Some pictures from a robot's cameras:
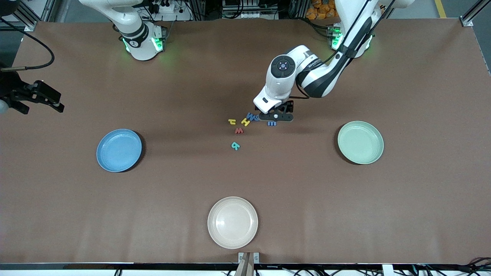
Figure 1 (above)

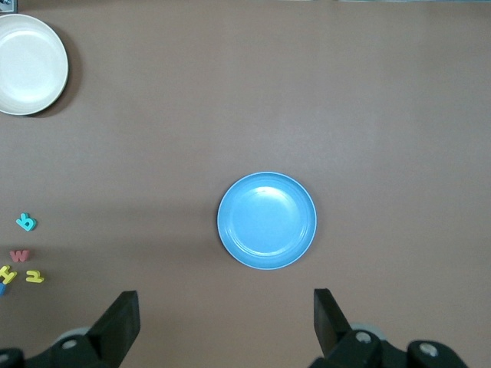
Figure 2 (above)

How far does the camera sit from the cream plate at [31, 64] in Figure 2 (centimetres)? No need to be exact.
about 61 cm
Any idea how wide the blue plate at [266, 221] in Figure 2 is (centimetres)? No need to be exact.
about 20 cm
